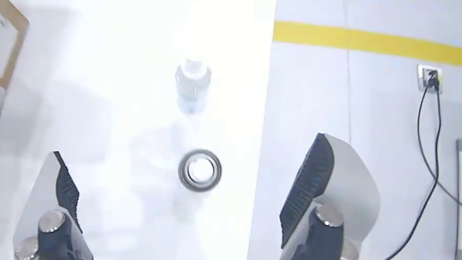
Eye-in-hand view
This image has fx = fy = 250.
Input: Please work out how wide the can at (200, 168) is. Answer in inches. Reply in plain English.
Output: The real width of the can at (200, 168) is roughly 2.3 inches.
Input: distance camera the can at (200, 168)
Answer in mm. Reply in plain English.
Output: Seen from the camera, the can at (200, 168) lies at a depth of 334 millimeters.
